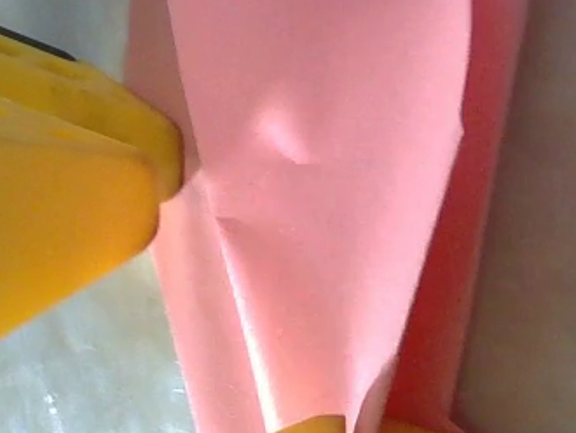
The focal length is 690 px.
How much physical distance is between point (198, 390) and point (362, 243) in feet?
0.20

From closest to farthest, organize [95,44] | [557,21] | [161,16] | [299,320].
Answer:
[557,21] → [299,320] → [161,16] → [95,44]

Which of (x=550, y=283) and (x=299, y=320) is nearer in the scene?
(x=550, y=283)

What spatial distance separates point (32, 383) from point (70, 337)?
0.04 m

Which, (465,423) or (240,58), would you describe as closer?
(465,423)

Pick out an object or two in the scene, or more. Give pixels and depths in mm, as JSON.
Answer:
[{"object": "paper plane", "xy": [334, 114], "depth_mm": 92}]

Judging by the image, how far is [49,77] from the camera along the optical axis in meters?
0.13

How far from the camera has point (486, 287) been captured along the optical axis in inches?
3.17

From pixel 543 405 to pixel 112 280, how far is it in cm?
11.4

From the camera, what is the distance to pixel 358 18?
0.09m

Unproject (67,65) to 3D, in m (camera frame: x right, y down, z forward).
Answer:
(-0.044, -0.030, 0.140)

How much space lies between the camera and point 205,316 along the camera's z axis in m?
0.13

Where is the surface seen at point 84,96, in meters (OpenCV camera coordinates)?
(-0.037, -0.022, 0.128)

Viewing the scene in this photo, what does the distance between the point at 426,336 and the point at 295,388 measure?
0.097 ft

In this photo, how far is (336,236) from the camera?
0.10 meters

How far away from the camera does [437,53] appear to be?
7.6 cm

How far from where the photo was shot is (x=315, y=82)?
0.309ft

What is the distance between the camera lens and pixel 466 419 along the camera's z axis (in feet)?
0.28
